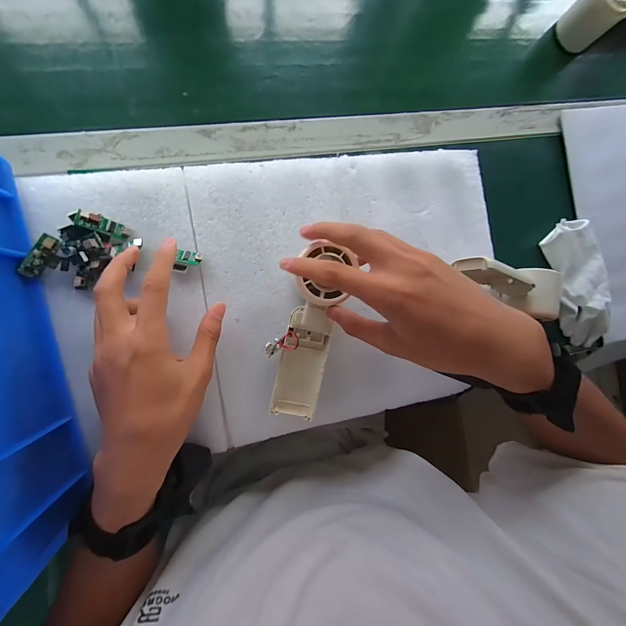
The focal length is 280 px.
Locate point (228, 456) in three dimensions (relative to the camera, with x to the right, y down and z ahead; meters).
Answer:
(-0.125, 0.211, 0.412)

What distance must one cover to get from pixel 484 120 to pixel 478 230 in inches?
6.06

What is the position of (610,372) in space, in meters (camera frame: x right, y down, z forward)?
(0.632, 0.127, 0.596)

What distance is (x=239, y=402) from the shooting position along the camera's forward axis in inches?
10.99

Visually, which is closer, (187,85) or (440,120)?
(187,85)

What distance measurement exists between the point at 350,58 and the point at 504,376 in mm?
391

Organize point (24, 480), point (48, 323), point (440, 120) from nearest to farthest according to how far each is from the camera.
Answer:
point (24, 480) < point (48, 323) < point (440, 120)

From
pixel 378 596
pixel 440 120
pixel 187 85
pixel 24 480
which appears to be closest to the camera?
pixel 378 596

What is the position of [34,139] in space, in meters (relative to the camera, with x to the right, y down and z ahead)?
(-0.270, -0.168, 0.272)

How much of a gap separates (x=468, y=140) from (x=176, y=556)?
0.551 meters

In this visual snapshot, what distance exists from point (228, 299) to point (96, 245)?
0.386ft

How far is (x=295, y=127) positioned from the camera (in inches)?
12.69

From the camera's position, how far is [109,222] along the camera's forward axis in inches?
9.79

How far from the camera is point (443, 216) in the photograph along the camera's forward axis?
0.324m

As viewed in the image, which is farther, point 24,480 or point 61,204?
point 61,204

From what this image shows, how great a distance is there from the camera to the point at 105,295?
20.6 cm

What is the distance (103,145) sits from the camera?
0.286m

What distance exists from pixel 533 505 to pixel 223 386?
278 millimetres

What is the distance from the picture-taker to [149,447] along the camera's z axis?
19.7 centimetres

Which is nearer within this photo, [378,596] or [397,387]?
[378,596]

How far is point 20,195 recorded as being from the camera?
24.2 cm

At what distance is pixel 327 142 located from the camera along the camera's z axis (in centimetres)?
32.7

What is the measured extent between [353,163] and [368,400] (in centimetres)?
25.6
